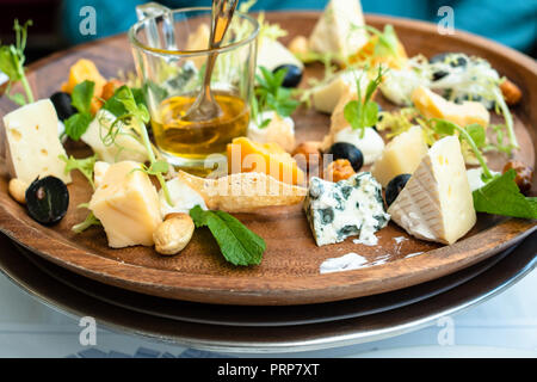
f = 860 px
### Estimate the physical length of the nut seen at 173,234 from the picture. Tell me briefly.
The longest side of the nut seen at 173,234 is approximately 1.8 centimetres.

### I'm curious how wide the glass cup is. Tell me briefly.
A gripper closing on the glass cup needs an opening of about 5.2 centimetres.

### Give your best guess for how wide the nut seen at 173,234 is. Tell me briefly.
Width-wise, the nut seen at 173,234 comes in at 1.3 centimetres.

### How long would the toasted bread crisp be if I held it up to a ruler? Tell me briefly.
The true length of the toasted bread crisp, not its pixel size, is 5.1 centimetres.

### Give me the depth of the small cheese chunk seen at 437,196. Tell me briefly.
The small cheese chunk seen at 437,196 sits 33.2 centimetres from the camera.

